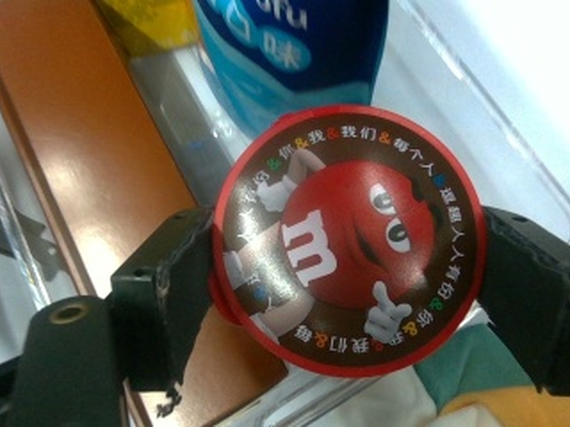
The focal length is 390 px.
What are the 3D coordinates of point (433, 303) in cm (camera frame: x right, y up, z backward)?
(3.2, -1.9, -8.2)

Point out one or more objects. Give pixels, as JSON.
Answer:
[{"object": "clear tray", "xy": [515, 152]}]

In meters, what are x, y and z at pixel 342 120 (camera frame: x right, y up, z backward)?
(0.013, 0.021, -0.086)

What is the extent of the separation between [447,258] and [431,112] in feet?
0.501

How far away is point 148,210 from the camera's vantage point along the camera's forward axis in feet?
0.447

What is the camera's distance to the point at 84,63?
0.501 ft

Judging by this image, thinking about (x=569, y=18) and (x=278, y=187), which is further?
(x=569, y=18)

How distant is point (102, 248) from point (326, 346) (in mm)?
89

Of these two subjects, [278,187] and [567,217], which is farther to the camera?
[567,217]

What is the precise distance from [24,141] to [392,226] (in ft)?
0.447

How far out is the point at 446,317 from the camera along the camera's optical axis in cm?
8.2

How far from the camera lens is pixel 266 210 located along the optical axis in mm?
86

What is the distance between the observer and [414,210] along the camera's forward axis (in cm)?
8.4

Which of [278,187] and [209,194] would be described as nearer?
[278,187]

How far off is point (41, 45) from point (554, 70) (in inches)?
10.32

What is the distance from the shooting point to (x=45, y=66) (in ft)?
0.499

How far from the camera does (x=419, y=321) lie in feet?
0.268

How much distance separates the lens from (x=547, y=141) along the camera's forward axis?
0.680 ft
